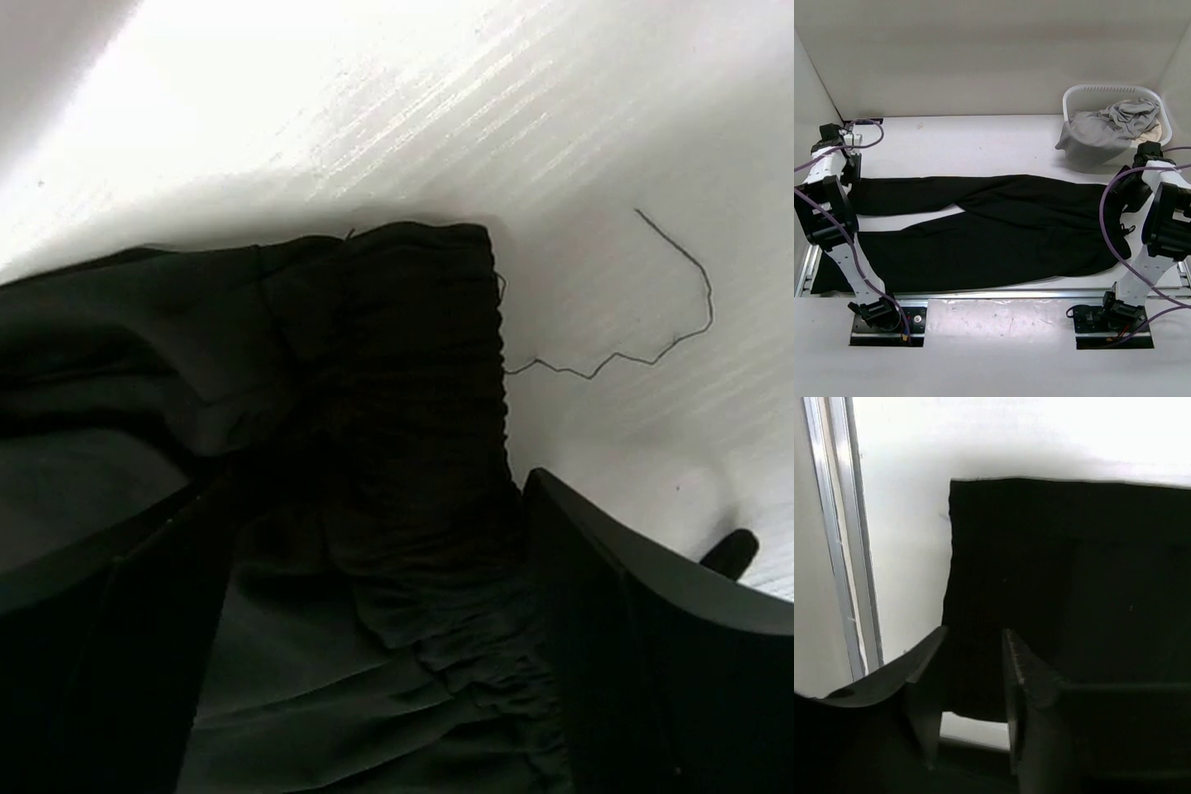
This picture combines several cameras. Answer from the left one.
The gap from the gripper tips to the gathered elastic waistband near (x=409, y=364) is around 3 centimetres.
